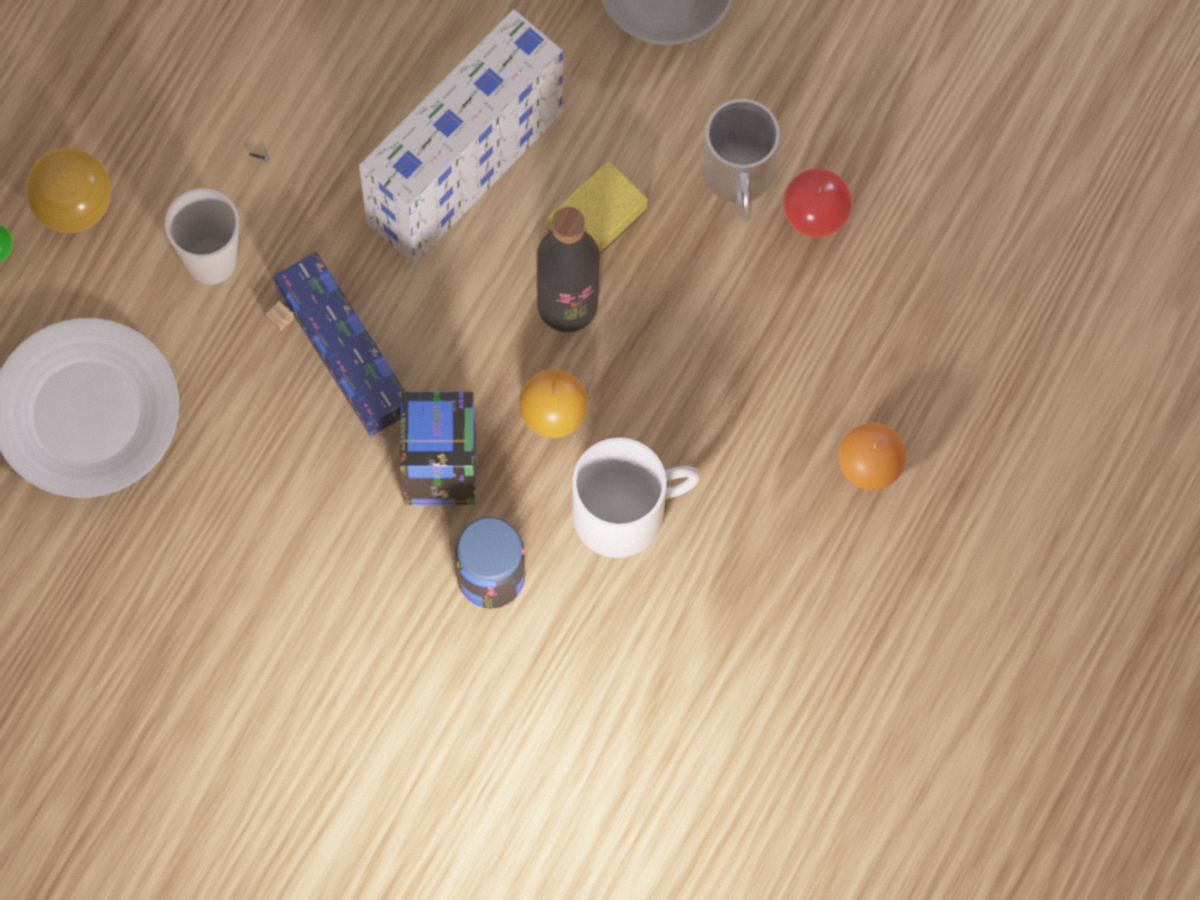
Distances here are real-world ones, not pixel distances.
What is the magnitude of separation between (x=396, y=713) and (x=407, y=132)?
55.1cm

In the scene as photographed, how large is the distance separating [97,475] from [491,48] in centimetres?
55.8

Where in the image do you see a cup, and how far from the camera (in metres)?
(204,234), 4.036 metres

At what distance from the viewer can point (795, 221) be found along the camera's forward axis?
4.02m

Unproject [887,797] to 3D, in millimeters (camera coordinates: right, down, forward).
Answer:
(271, 328, 3894)

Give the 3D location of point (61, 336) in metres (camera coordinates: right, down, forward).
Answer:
(-0.522, -0.110, 4.002)

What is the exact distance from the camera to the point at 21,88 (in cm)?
409.4

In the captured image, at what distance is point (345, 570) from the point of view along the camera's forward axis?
395.3 centimetres

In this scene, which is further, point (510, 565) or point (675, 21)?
point (675, 21)

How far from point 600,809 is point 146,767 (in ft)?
1.41

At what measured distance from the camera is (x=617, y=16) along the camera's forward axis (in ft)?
13.44

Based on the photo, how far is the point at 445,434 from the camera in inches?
151.99

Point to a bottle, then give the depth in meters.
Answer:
[567, 273], 3.879 meters

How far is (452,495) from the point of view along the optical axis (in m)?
3.94

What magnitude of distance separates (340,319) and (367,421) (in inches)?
4.21

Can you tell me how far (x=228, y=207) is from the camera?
395.8 cm

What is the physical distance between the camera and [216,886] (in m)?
3.86
